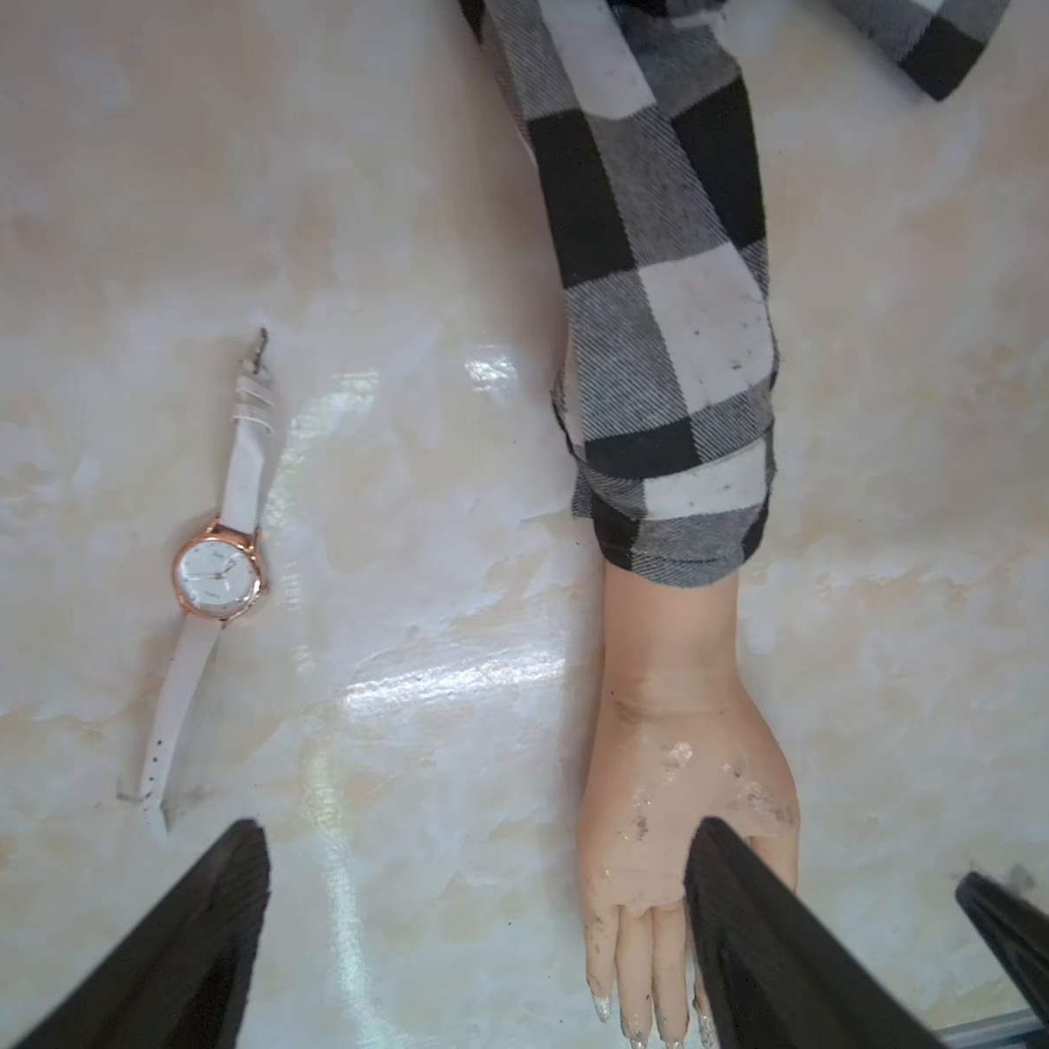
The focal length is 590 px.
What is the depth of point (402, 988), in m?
0.27
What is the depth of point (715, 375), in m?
0.16
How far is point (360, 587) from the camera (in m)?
0.21
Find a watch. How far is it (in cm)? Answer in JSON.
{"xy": [217, 562], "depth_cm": 20.4}
